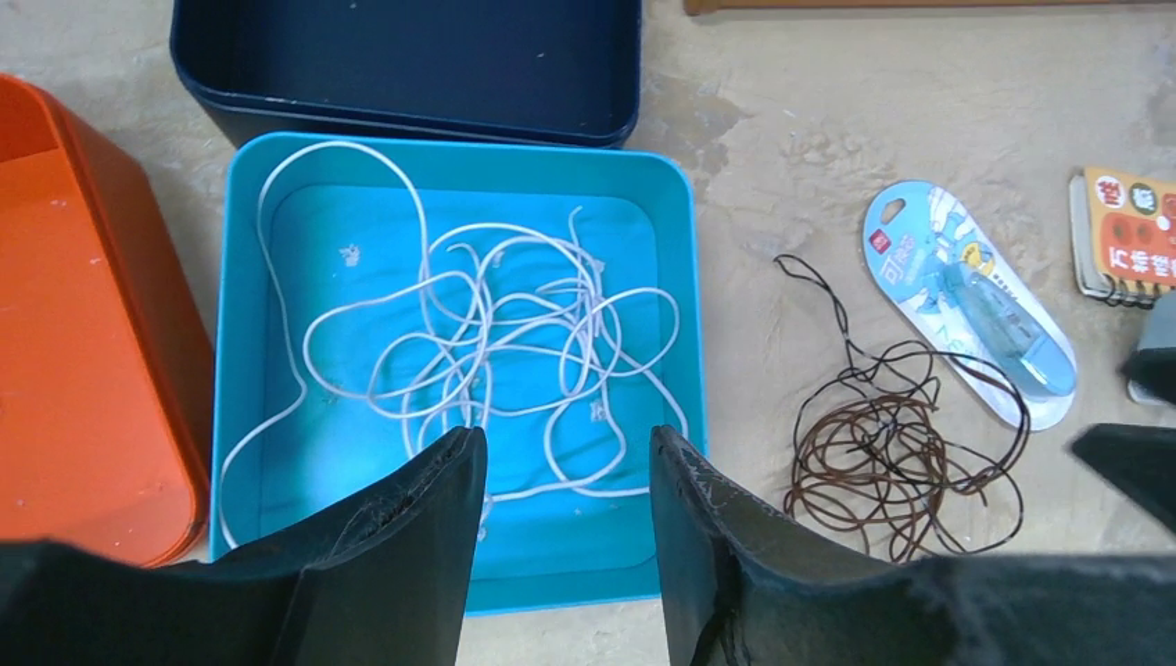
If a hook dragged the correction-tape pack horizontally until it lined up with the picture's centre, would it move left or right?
left
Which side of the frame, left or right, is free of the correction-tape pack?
left
